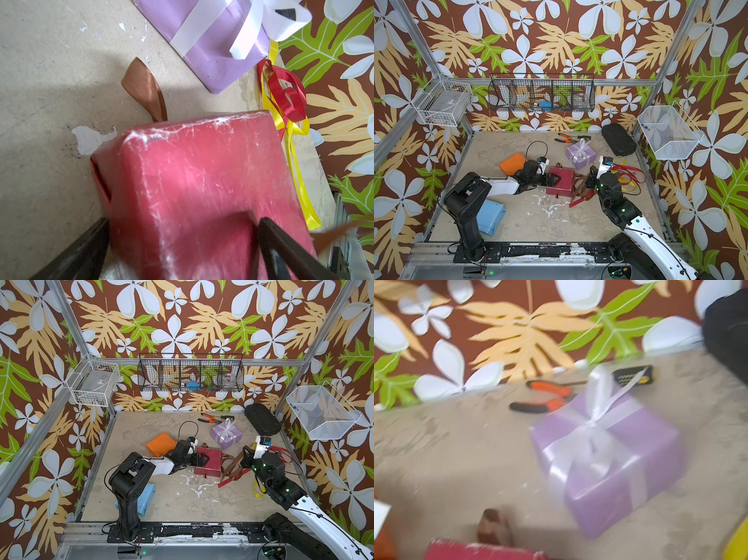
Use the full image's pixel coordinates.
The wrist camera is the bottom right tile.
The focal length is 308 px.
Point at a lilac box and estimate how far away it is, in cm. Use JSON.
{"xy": [618, 467], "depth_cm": 31.4}
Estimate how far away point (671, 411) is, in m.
0.444
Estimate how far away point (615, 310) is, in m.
0.534
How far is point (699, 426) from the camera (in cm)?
41.2
